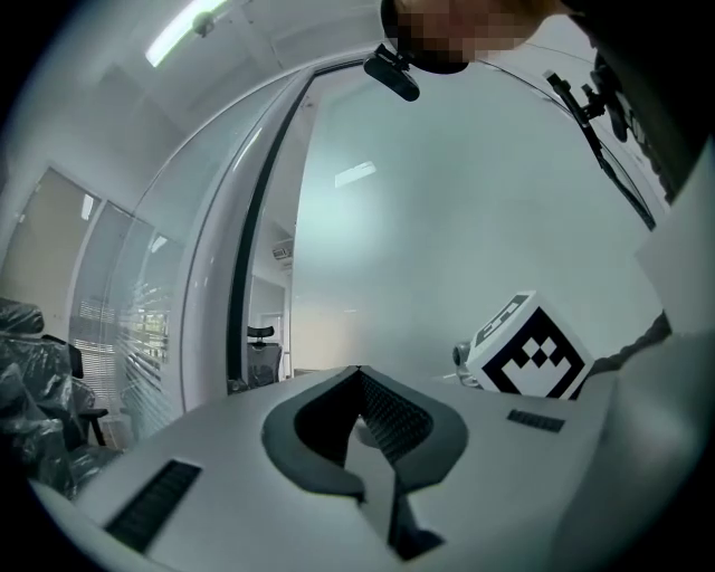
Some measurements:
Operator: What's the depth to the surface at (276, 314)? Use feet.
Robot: About 13.9 ft
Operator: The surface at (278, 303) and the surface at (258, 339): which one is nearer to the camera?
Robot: The surface at (258, 339)
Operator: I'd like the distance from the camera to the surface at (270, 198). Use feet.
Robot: About 10.1 ft
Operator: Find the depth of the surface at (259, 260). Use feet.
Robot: About 12.4 ft
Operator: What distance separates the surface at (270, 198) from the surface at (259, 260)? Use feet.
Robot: About 5.0 ft
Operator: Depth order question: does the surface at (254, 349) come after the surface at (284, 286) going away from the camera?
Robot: No
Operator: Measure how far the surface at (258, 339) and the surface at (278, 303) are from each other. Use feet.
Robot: About 8.8 ft
